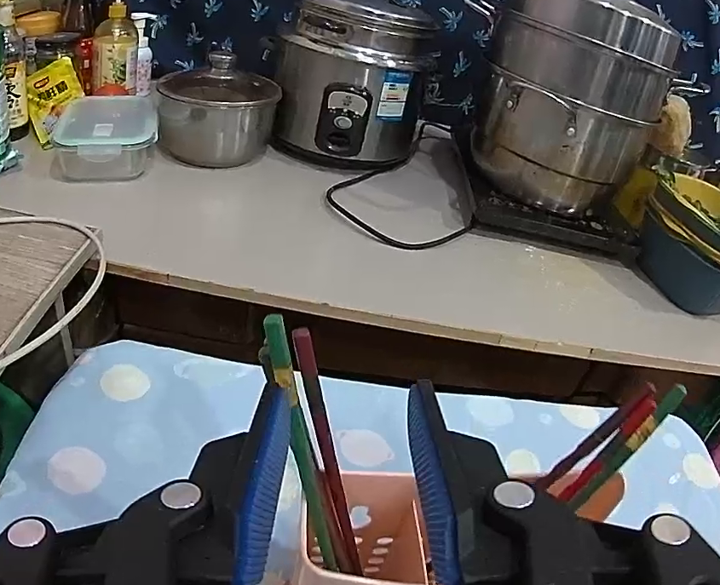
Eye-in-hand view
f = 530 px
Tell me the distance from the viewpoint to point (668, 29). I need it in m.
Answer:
Maybe 0.554 metres.
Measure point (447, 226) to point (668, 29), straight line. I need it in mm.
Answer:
approx 429 millimetres
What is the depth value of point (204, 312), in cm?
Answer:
Point (204, 312) sits about 66.9 centimetres away.
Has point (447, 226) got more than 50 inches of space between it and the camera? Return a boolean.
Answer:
False
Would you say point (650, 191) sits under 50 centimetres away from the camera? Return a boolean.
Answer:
False
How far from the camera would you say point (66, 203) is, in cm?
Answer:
About 58.5 centimetres.
